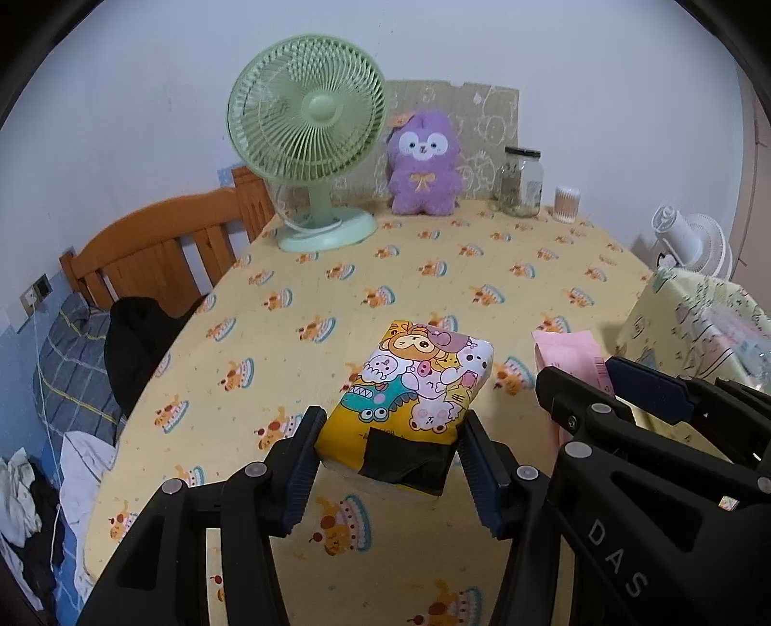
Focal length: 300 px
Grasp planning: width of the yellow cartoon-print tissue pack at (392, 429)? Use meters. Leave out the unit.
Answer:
0.044
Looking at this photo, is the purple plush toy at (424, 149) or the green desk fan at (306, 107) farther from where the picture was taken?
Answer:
purple plush toy
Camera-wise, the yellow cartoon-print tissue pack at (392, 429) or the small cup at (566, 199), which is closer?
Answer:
yellow cartoon-print tissue pack
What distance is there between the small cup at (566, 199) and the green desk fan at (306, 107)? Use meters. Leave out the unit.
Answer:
0.497
